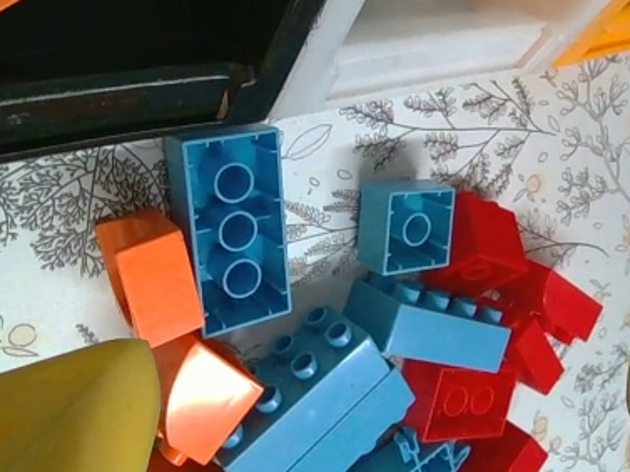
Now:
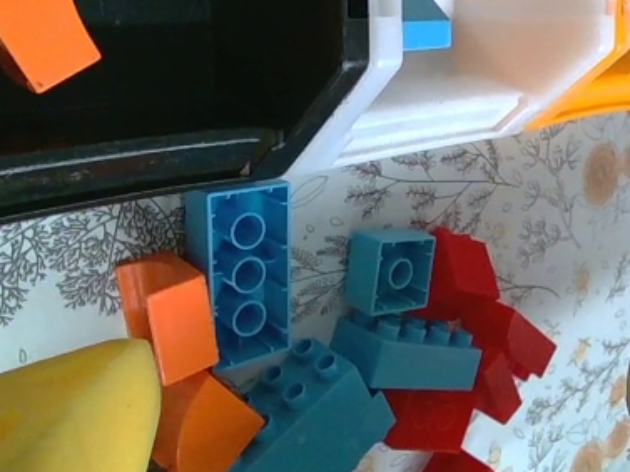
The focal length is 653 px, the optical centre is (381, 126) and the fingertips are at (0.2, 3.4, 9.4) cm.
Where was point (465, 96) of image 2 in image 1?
[478, 27]
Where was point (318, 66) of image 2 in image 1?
out of view
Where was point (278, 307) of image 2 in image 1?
[275, 266]
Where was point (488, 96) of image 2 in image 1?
[507, 27]
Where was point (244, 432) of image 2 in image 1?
[243, 403]
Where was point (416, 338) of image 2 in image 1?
[438, 306]
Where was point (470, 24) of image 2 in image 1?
out of view
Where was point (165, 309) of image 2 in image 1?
[138, 266]
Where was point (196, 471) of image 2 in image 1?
[189, 442]
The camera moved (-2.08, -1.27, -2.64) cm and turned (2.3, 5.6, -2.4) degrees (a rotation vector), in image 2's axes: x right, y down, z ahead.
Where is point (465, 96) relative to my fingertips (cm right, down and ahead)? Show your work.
Match in image 1: (478, 27)
Lens distortion: small
With the camera's turn undone = (478, 27) rotated by (-2.3, -5.6, 2.4) degrees = (417, 57)
Shift in x = 417 - 465 = -48 px
Pixels from centre = 417 - 381 = 36 px
Depth = (focal length * move right - pixels from centre * move ahead) / shift = (653 * (-2.08) - 36 * (-2.64)) / (-48) = (-1358.24 - (-95.04)) / (-48) = -1263.2 / (-48) = 26.3 cm
Right of the camera = (x - centre x) * depth / focal length = (465 - 381) * 26.3 / 653 = 3.4 cm
Down from the camera = (y - centre y) * depth / focal length = (96 - 126) * 26.3 / 653 = -1.2 cm
From the fingertips = (right, down, depth) - fingertips = (3.4, -1.2, 26.3) - (0.2, 3.4, 9.4) = (3.2, -4.6, 16.9) cm
Between the fingers? no
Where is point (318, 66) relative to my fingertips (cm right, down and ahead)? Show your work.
Match in image 1: out of view, so can't triangulate
Depth by eye: about 18.0 cm
Right of the camera = (x - centre x) * depth / focal length = (318 - 381) * 18.0 / 653 = -1.7 cm
Down from the camera = (y - centre y) * depth / focal length = (66 - 126) * 18.0 / 653 = -1.7 cm
From the fingertips = (right, down, depth) - fingertips = (-1.7, -1.7, 18.0) - (0.2, 3.4, 9.4) = (-1.9, -5.1, 8.6) cm
Between the fingers? no
